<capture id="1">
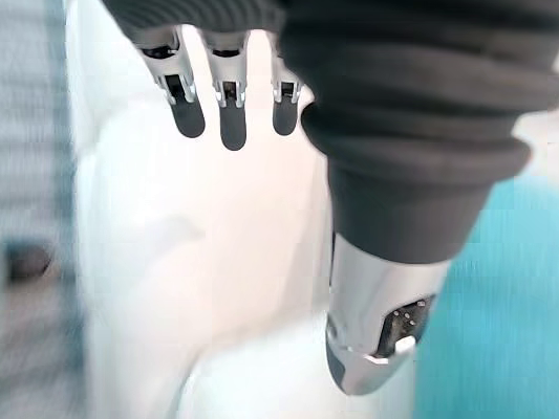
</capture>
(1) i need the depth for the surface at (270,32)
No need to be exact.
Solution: About 7 cm from the camera.
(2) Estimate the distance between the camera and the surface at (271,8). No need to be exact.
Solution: The depth is 6 cm.
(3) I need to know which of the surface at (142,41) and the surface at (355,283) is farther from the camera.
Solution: The surface at (142,41) is farther.
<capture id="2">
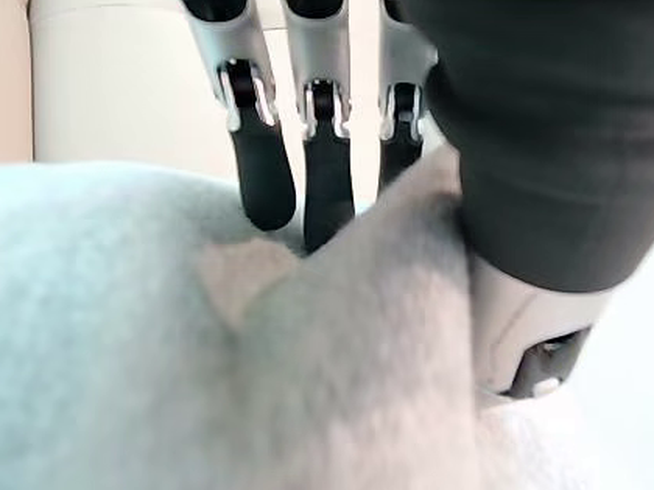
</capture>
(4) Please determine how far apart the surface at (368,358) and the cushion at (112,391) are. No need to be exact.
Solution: Just about 4 cm.
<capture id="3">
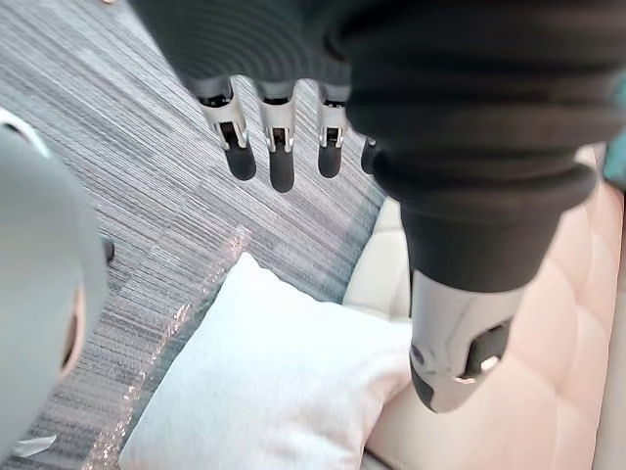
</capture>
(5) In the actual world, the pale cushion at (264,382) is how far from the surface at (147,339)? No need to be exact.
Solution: The distance is about 25 cm.
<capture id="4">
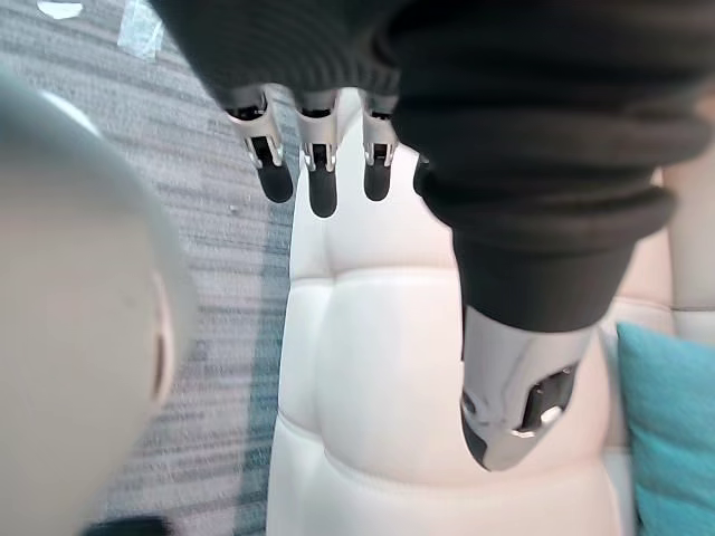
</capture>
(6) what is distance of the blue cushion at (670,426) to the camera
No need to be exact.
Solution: Estimated at 37 cm.
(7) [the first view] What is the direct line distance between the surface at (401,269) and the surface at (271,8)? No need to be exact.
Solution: 5 cm or so.
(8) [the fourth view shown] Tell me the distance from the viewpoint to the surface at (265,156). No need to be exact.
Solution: It's 15 cm away.
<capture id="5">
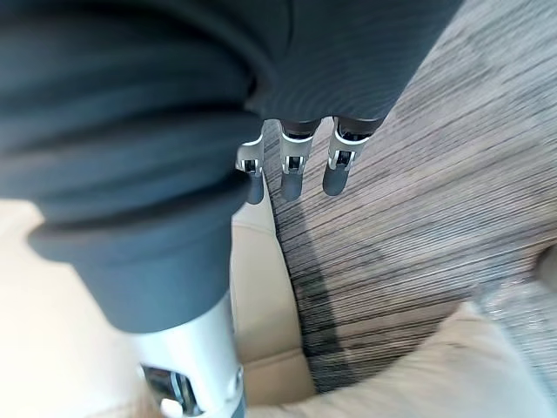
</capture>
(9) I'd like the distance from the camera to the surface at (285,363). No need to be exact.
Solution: Estimated at 39 cm.
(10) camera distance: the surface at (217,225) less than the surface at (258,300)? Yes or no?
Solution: Yes.
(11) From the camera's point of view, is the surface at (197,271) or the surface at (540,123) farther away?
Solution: That would be the surface at (540,123).
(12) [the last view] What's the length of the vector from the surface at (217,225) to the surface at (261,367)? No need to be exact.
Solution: I get 35 cm.
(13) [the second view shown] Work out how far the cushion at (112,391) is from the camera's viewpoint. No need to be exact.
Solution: Its depth is about 9 cm.
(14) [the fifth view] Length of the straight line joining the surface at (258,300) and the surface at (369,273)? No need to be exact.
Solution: ~17 cm
